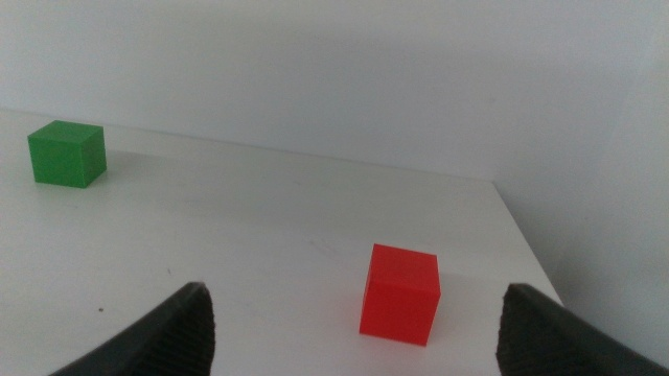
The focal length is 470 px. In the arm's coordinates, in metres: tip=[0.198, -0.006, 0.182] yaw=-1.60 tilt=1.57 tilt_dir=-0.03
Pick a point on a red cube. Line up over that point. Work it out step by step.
Red cube: at (399, 294)
Spot straight below the gripper: below the picture
Error right in the picture ≈ 0.051 m
Error up in the picture ≈ 0.183 m
Picture right, in the arm's axes = (cos(yaw), sin(yaw)) = (cos(-1.60), sin(-1.60)) = (-0.029, -1.000)
Picture up, in the arm's axes = (-sin(yaw), cos(yaw)) = (1.000, -0.029)
Move = error right * picture right + error up * picture up = 0.051 * (-0.029, -1.000) + 0.183 * (1.000, -0.029) = (0.182, -0.056) m
New position = tip + move = (0.198, -0.006) + (0.182, -0.056) = (0.380, -0.062) m
Length of the move = sqrt(0.182^2 + (-0.056)^2) = 0.190 m
Lined up already (within 0.02 m)? 0.190 >= 0.02, so no
